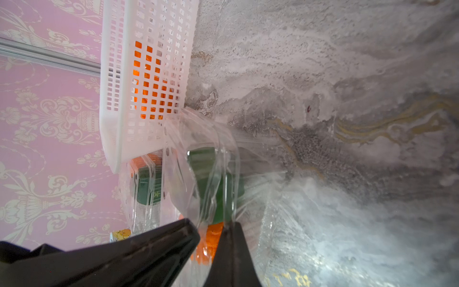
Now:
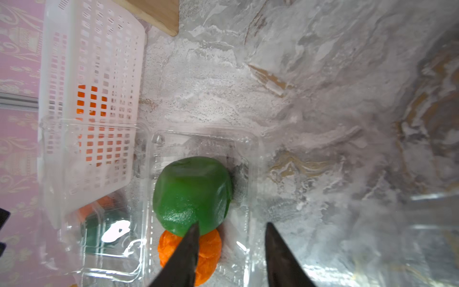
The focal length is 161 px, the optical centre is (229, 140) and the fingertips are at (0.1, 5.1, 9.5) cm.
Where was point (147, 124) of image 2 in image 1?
[198, 80]
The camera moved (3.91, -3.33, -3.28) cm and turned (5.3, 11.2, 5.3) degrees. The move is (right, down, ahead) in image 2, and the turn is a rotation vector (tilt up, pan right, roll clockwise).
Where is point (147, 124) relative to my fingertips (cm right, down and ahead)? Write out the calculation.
Same point in image 1: (198, 80)
Lens distortion: small, but non-square pixels can throw off triangulation
Depth by eye ≈ 28.9 cm
Right of the camera = (x − centre x) × depth / focal length = (147 − 229) × 28.9 / 161 = -14.7 cm
Down from the camera = (y − centre y) × depth / focal length = (124 − 140) × 28.9 / 161 = -2.9 cm
Offset = (right, down, depth) − fingertips = (-14.7, -2.9, 28.9) − (0.1, 5.1, 9.5) = (-14.8, -8.0, 19.4) cm
Would the fingertips close on that exact spot? no
